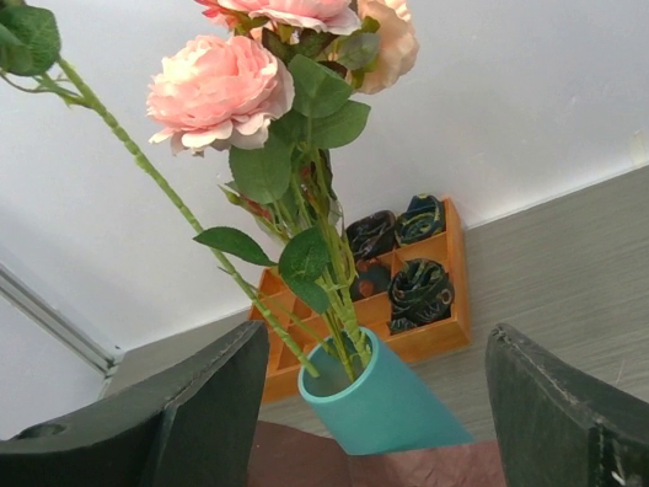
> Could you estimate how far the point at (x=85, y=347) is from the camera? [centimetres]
110.3 centimeters
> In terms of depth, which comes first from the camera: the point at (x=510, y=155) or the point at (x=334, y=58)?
the point at (x=334, y=58)
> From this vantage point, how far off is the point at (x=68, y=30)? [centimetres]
74.4 centimeters
